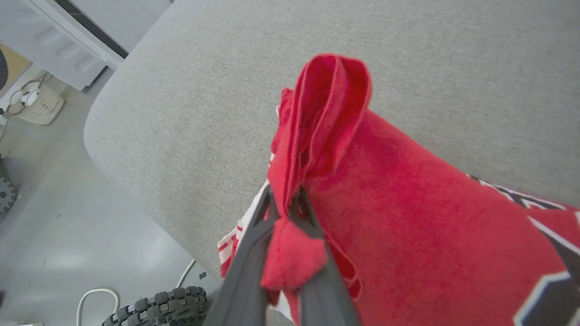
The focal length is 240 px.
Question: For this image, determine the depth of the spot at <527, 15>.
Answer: The distance from the camera to the spot at <527, 15> is 7.0 in.

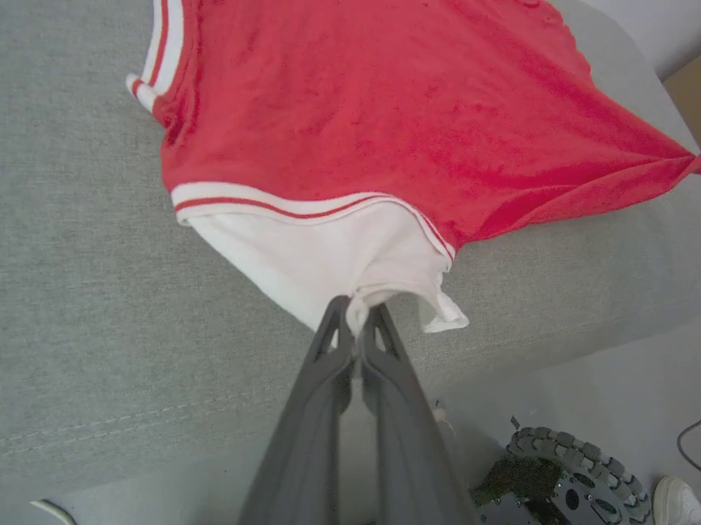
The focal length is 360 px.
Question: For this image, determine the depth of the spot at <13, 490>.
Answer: The distance from the camera to the spot at <13, 490> is 6.5 in.

